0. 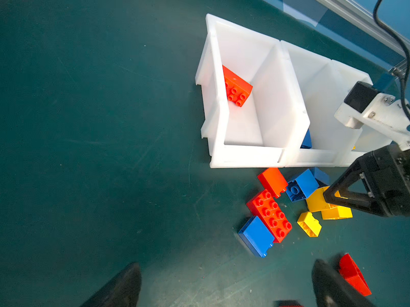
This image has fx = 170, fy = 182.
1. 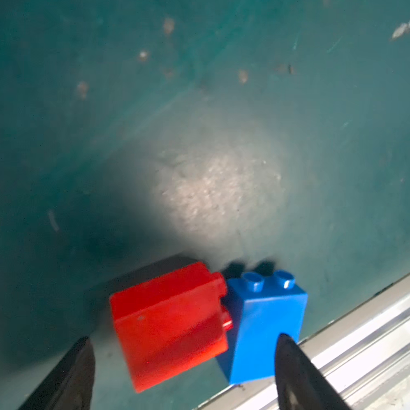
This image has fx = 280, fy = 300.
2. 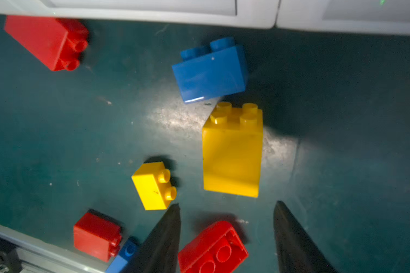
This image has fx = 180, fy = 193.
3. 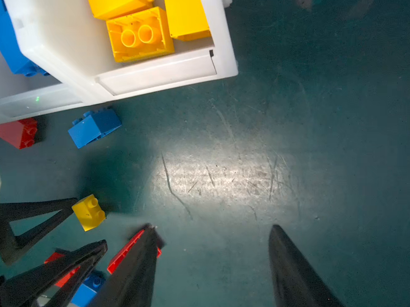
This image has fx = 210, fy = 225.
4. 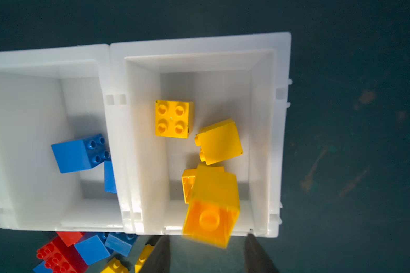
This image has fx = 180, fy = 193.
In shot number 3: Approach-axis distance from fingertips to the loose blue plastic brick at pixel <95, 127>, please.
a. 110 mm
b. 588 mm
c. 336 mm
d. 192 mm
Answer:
a
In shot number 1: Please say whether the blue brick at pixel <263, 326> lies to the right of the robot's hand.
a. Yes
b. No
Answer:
a
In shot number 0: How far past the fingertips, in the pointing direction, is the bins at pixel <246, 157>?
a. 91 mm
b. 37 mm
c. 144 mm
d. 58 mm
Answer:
c
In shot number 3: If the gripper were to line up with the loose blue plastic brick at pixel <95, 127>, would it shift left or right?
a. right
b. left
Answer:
b
